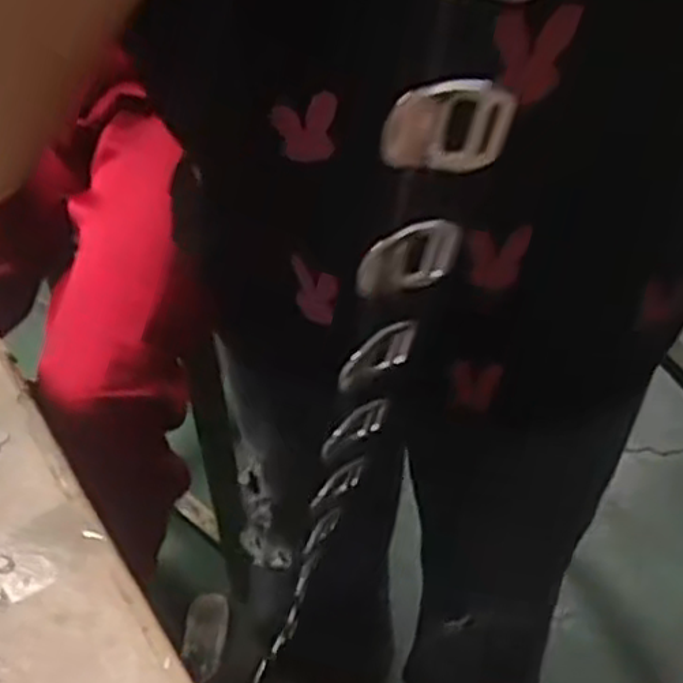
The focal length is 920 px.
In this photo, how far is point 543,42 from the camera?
0.37 meters

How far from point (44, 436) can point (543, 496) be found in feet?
1.25

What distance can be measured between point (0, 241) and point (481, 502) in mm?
521

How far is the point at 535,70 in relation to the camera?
0.39 metres

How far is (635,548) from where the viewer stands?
1.44 metres

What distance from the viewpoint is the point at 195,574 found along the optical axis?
140.7 centimetres

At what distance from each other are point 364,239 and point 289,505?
31.8 cm

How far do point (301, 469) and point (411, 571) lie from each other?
1.743ft

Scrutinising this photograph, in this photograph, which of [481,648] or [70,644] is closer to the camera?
[70,644]

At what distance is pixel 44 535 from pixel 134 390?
0.24 meters

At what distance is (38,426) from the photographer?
584 millimetres

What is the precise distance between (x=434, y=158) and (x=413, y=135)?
0.052 ft

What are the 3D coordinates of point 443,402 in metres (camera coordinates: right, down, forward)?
(0.069, 0.042, 0.616)

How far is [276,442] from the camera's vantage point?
0.75m

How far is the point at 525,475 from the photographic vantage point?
0.71 meters

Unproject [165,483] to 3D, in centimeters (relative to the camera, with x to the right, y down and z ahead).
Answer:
(-17.4, 14.2, 89.9)

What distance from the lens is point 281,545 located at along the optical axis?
814 millimetres

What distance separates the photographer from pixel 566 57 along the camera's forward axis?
38.5 centimetres

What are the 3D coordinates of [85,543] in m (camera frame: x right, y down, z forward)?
(-0.151, 0.119, 0.529)

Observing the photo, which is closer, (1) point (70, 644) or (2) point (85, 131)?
(1) point (70, 644)
